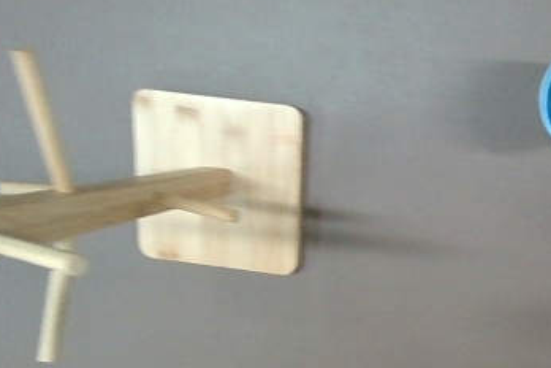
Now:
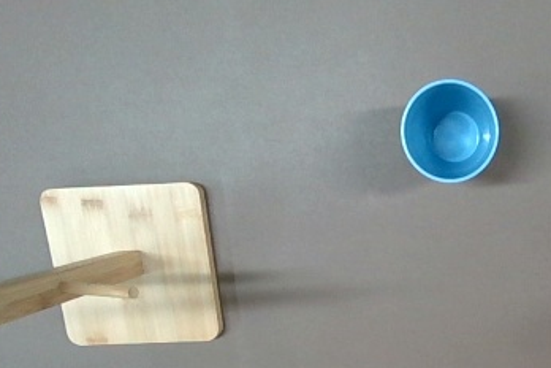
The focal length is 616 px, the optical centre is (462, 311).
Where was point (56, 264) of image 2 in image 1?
[141, 170]
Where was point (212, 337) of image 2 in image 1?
[288, 271]
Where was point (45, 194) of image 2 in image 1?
[139, 93]
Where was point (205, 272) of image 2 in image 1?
[292, 203]
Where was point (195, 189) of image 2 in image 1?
[297, 114]
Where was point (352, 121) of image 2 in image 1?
[475, 69]
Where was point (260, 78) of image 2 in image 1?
[386, 6]
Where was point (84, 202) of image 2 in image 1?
[179, 109]
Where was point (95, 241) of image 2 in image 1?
[184, 152]
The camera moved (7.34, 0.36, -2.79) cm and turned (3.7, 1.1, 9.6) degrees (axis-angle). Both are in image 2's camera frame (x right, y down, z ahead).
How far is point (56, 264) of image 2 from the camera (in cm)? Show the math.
Same point in image 1: (141, 170)
Lens distortion: small
Without the rotation = (141, 170) rotated by (-3.7, -1.1, -9.6) degrees = (113, 266)
Parallax in x = 113 - 56 = 57 px
Pixels from centre = 113 - 462 = -349 px
Depth = (focal length * move right - pixels from centre * move ahead) / parallax = (616 * 7.34 - (-349) * (-2.79)) / 57 = (4521.44 - 973.71) / 57 = 3547.73 / 57 = 62.2 cm
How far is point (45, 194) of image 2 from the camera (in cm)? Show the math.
Same point in image 1: (139, 93)
Lens distortion: too large to triangulate
Depth by eye ≈ 59.7 cm
